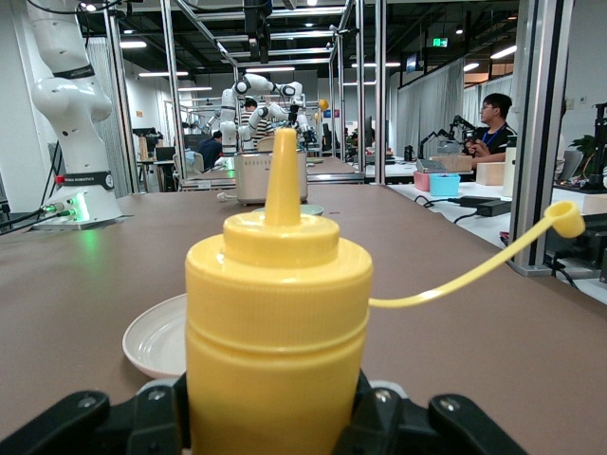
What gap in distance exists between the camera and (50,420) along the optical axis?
0.100 m

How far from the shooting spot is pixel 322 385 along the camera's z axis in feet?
0.322

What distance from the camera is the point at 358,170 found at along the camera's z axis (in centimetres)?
254.1

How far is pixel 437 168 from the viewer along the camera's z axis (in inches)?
59.96

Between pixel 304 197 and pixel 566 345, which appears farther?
pixel 304 197

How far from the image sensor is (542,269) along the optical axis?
1.807 feet

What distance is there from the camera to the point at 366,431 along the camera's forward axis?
0.092m

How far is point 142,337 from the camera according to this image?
1.263 ft

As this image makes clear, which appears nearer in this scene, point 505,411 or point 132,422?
point 132,422

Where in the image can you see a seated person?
[493, 127]

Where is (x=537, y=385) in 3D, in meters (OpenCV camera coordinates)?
(0.197, 0.133, 0.309)

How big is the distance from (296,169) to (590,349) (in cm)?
40.2

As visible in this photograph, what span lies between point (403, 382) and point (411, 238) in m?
0.492

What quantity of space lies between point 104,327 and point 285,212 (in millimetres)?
431

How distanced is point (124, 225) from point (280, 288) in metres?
1.060

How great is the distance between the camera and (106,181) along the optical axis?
1.061m

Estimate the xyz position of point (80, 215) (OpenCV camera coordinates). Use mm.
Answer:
(-629, -38, 1015)

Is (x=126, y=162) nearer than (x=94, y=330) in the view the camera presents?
No
